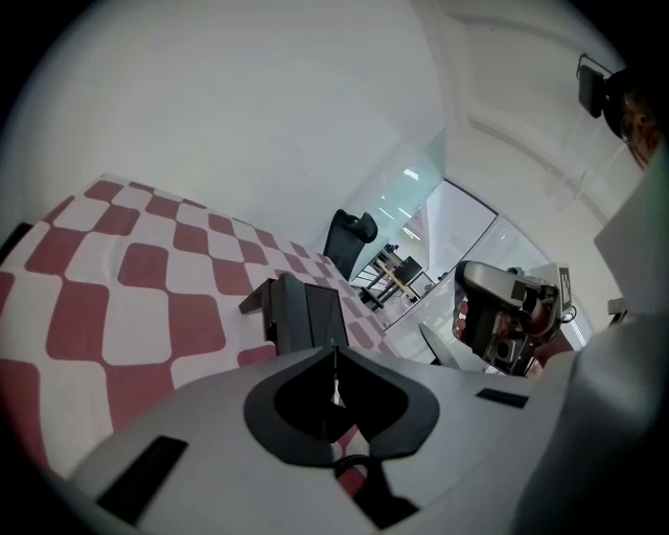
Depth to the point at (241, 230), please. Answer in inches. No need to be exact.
Around 14 inches

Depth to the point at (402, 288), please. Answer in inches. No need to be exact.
Around 103 inches

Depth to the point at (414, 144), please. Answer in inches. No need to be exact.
Around 43 inches

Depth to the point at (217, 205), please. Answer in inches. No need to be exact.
Around 28 inches

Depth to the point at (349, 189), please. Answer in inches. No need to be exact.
Around 45 inches

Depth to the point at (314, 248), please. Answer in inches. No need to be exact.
Around 56 inches

